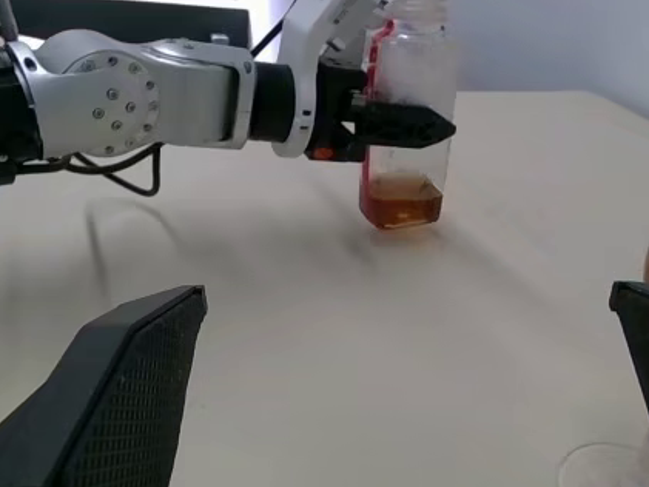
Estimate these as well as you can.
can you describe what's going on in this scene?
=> a white and black robot arm reaches in from the left and holds a clear bottle with some amber liquid in it. below is a plain, pale tabletop, and dark gripper fingers show at the left and right edges of the view.
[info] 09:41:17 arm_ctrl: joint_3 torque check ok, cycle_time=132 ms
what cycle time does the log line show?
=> 132 ms
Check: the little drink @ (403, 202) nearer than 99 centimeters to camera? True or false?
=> true
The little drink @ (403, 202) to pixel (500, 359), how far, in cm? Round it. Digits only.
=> 15
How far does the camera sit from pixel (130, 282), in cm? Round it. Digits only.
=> 39
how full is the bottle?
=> mostly empty, just some liquid at the bottom
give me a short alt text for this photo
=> robot arm gripping a clear bottle over a white table
